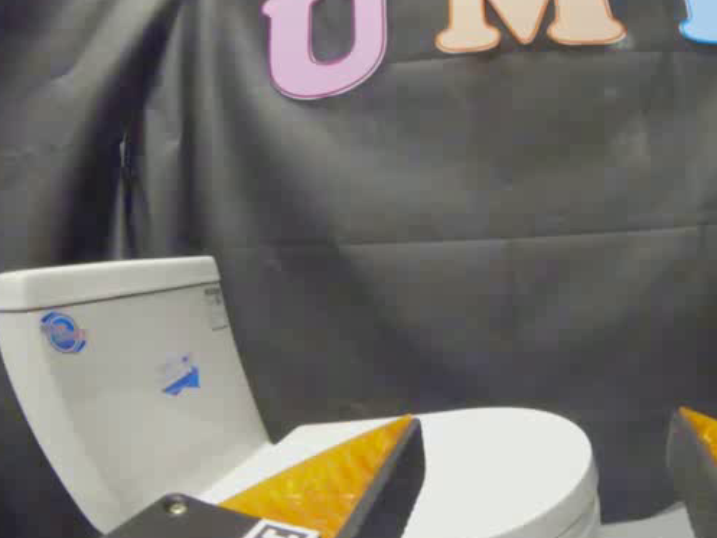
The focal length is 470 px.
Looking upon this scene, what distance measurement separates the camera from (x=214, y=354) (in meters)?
0.674

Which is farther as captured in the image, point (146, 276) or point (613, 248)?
point (613, 248)

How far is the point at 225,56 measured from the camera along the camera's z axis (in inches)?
38.80

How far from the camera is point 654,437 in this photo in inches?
28.87

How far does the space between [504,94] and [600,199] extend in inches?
11.42

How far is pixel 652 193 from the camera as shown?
0.700 m

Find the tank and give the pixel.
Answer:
(116, 375)

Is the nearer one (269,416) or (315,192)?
(315,192)

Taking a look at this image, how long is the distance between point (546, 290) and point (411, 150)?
38.9 cm

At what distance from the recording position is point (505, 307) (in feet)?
2.690

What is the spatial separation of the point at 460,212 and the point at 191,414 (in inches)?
23.49

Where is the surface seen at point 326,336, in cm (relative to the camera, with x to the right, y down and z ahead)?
(-7.0, 15.5, 96.2)

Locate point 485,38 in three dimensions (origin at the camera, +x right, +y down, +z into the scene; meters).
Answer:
(0.204, -0.502, 0.777)

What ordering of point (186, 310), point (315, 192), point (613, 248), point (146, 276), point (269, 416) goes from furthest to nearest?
point (269, 416) > point (315, 192) > point (613, 248) > point (186, 310) > point (146, 276)

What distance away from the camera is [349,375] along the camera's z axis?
95.5 centimetres

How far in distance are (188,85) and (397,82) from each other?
0.505m

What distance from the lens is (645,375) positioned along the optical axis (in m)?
0.730

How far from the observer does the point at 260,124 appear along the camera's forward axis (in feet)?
3.172
